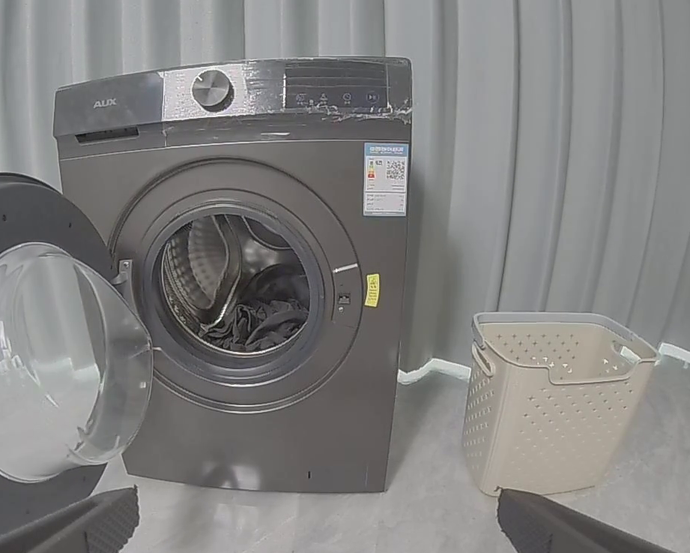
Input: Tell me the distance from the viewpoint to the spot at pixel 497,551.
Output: ~63.6 cm.
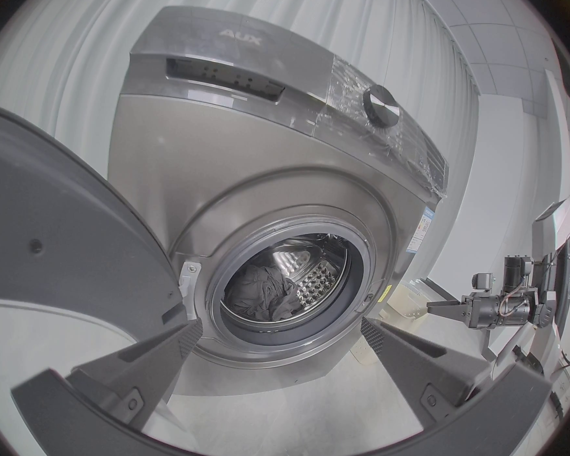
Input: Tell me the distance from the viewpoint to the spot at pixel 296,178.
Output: ~19.8 cm.
